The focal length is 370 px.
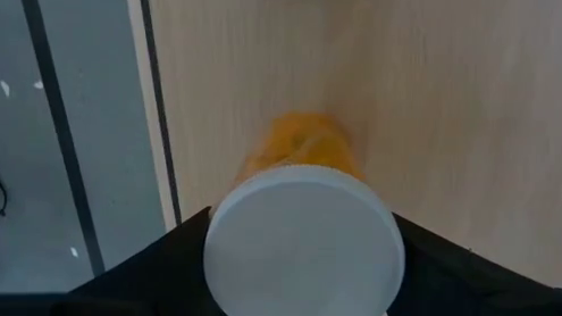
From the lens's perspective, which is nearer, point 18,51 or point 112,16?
point 112,16

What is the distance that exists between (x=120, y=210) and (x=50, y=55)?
1.970 ft

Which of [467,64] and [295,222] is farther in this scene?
[467,64]

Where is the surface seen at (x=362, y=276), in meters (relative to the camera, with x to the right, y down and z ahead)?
(0.017, 0.025, 0.076)

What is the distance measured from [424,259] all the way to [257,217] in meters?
0.04

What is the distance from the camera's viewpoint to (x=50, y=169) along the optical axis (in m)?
1.40

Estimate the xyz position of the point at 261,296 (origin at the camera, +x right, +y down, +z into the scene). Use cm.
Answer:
(-0.4, 3.0, 7.9)

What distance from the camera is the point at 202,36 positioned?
14.9cm

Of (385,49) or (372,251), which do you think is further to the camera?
(385,49)

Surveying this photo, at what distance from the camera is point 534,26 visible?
0.12m

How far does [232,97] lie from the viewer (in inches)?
6.06

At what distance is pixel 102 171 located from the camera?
4.367ft

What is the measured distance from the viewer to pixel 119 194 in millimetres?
1344

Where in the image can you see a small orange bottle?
(299, 150)

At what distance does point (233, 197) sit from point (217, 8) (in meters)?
0.10

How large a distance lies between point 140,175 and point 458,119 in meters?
1.29

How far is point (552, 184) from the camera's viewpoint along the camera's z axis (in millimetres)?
130

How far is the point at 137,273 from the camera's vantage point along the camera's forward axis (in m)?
0.06
